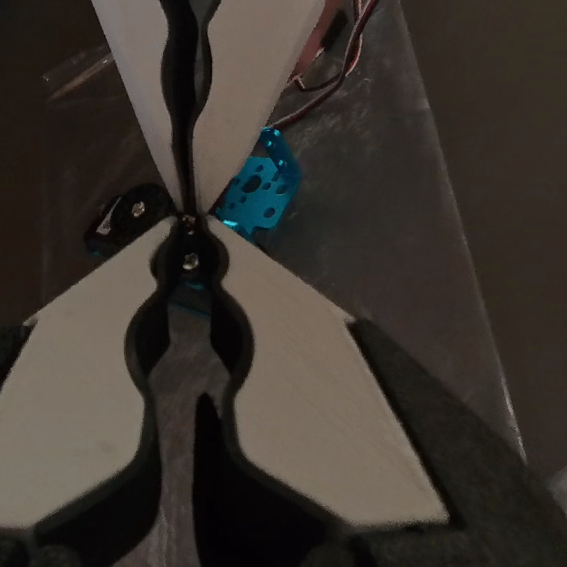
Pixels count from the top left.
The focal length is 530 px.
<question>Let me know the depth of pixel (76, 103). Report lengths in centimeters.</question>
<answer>25.8cm</answer>
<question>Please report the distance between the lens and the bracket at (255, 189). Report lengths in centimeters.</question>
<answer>17.7cm</answer>
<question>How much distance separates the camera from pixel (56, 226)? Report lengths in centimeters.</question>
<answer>24.2cm</answer>
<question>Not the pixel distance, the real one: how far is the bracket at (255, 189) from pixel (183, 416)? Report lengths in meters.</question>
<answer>0.087m</answer>
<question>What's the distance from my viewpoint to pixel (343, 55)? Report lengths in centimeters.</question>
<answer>20.9cm</answer>
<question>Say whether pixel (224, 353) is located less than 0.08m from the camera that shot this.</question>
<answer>no</answer>
